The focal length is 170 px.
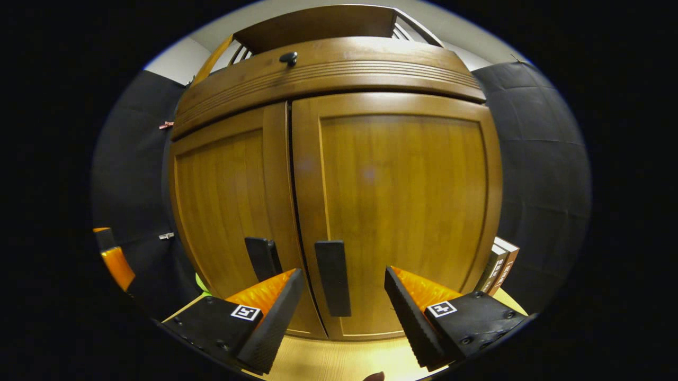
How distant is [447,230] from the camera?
18.0 cm

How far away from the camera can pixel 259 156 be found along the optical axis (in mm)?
185

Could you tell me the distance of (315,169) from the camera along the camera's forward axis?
0.594 feet

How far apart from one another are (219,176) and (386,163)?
22.0 cm

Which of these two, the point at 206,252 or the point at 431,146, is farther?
the point at 206,252

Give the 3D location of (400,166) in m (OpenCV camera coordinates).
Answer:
(0.065, -0.034, 0.174)

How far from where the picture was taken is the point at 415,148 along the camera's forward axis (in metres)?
0.17

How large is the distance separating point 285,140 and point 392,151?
0.396 ft

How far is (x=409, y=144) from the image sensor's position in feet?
0.55

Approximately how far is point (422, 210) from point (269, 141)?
0.664 feet

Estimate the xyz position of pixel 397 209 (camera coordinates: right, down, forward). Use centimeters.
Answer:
(6.4, 1.9, 18.2)

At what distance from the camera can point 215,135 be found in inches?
7.20

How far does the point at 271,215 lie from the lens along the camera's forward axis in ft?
0.64

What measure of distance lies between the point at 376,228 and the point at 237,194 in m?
0.18

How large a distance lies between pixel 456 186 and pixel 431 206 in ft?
0.14

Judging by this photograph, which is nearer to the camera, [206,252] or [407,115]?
[407,115]

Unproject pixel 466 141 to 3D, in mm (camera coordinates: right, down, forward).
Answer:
(157, -75, 158)

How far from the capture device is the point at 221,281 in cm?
23.2

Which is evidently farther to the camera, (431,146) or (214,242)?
(214,242)

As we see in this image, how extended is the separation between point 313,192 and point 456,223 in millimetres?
184

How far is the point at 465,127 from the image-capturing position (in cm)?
15.5
